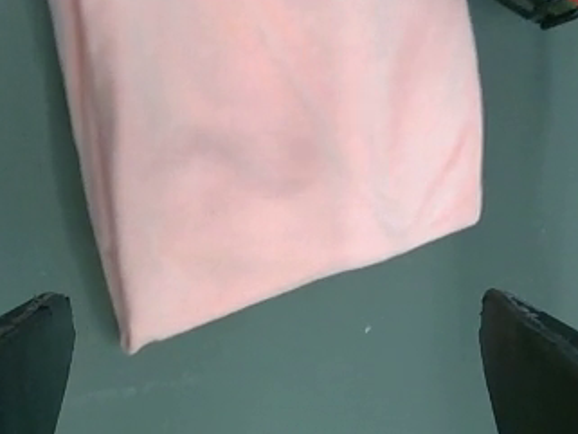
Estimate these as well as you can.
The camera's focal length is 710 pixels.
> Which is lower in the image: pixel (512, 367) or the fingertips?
In the image, pixel (512, 367) appears lower than the fingertips.
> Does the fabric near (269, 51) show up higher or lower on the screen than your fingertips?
In the image, the fabric near (269, 51) appears higher than the fingertips.
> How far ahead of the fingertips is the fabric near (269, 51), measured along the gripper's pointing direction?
Close to 0.167 meters.
